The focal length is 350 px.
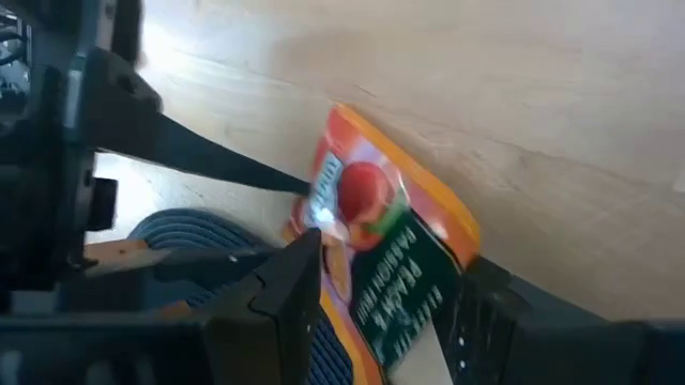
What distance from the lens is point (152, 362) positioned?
35 millimetres

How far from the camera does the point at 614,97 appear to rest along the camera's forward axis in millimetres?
73

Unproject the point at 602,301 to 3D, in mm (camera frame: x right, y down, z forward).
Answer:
(58, 24, 77)

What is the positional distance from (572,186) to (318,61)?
0.088 meters

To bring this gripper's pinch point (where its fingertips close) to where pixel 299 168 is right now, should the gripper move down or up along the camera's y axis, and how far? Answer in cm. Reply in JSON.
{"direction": "up", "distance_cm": 2.8}

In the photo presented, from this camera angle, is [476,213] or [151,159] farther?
[151,159]

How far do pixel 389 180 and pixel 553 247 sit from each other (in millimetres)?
44

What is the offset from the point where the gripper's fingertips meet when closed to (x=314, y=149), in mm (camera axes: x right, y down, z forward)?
(-21, -34, 18)

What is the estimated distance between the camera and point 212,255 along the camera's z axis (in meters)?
0.135

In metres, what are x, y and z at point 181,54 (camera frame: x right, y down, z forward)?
(-0.085, -0.073, 0.182)

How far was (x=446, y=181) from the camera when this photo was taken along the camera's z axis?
9.6cm

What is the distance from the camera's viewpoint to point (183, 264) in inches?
4.99

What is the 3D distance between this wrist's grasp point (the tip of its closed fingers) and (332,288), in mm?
21

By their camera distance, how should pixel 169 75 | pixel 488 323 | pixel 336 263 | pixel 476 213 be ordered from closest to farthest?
pixel 488 323, pixel 476 213, pixel 336 263, pixel 169 75

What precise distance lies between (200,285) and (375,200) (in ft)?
0.249

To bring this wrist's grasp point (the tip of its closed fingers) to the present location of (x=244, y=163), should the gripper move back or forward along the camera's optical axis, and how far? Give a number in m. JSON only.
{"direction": "forward", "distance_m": 0.024}

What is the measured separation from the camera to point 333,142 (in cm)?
11.5

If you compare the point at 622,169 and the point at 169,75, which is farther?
the point at 169,75

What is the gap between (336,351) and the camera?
123mm

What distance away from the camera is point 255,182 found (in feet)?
0.440

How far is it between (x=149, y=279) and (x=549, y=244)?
4.84 inches

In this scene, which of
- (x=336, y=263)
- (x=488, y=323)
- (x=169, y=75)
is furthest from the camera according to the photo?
(x=169, y=75)

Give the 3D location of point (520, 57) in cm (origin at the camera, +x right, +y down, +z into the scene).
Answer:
(4.3, -3.3, 8.3)

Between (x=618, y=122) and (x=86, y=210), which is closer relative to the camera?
(x=618, y=122)

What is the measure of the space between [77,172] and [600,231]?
143 mm

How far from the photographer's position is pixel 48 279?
0.102 meters

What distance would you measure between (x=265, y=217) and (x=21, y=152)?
0.080 m
